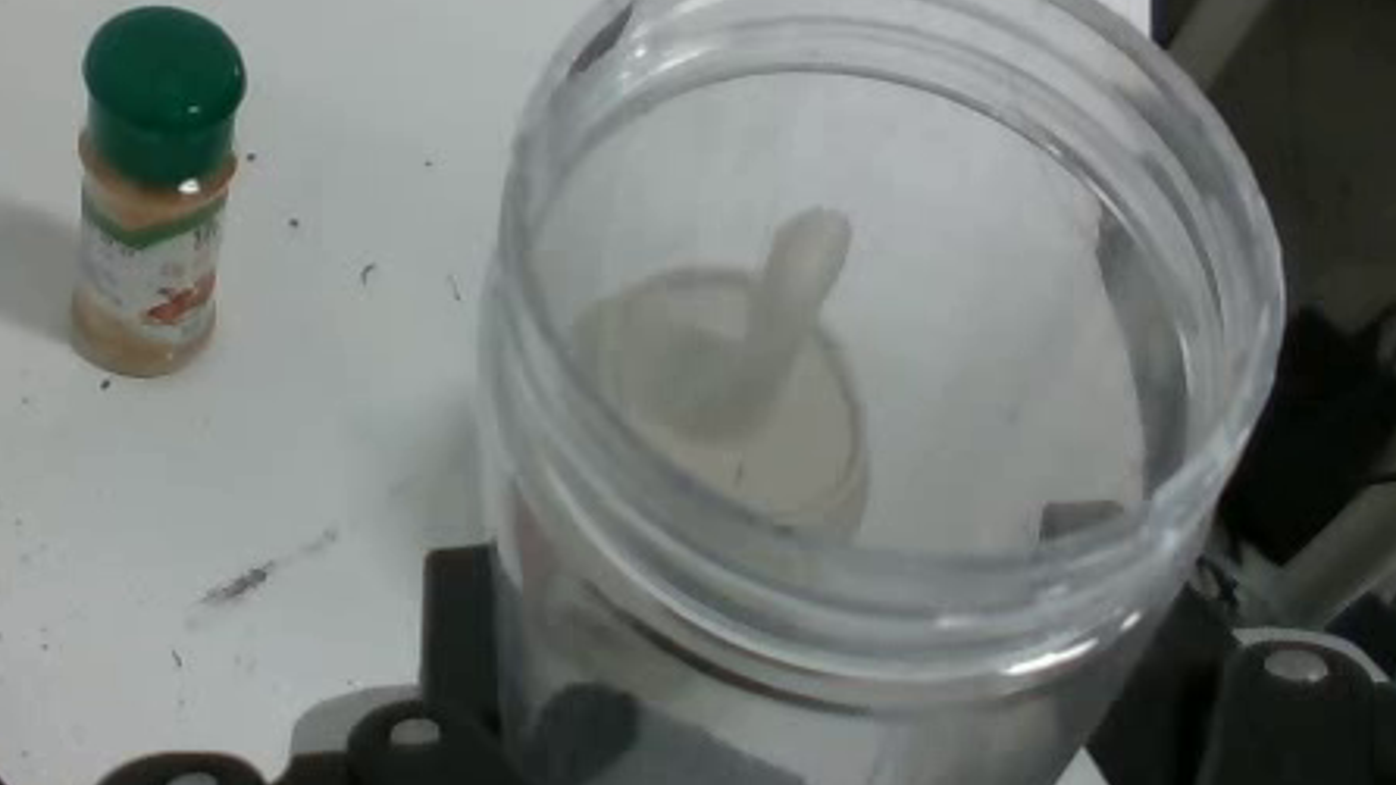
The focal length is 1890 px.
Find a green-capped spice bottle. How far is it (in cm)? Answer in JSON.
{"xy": [164, 70], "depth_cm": 42.4}
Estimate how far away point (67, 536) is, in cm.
46.7
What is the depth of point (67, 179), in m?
0.528
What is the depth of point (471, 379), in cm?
51.9
